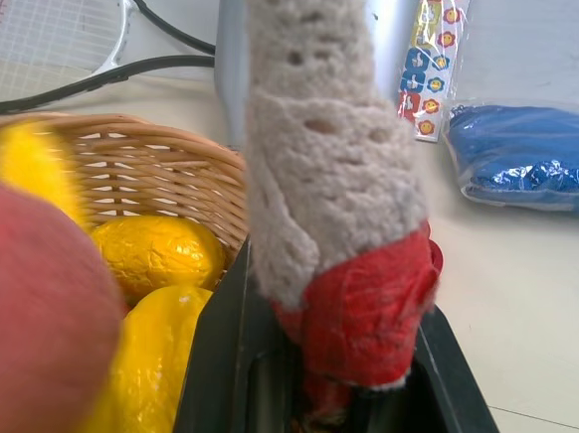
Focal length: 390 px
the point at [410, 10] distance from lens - 36.9 centimeters.
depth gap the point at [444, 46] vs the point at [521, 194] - 10.0 centimeters.
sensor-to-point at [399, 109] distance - 38.7 centimeters.
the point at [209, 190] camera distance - 19.8 centimeters.
